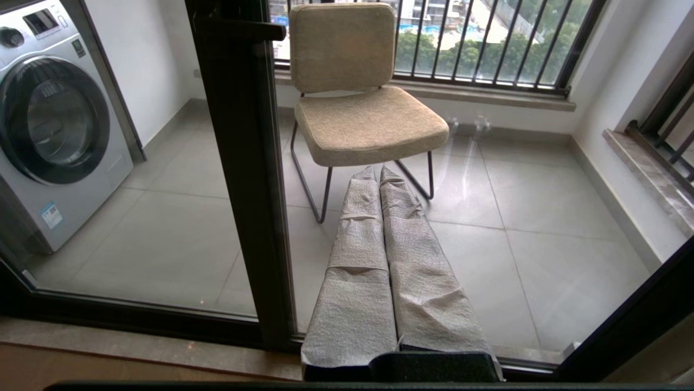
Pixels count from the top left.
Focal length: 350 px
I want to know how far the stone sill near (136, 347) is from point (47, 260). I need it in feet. 2.0 feet.
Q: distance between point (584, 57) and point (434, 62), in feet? 2.6 feet.
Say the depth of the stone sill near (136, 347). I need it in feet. 3.7 feet.
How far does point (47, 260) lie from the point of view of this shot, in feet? 4.5 feet.
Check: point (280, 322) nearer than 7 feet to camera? Yes.
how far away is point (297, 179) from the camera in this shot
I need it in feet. 5.9 feet.
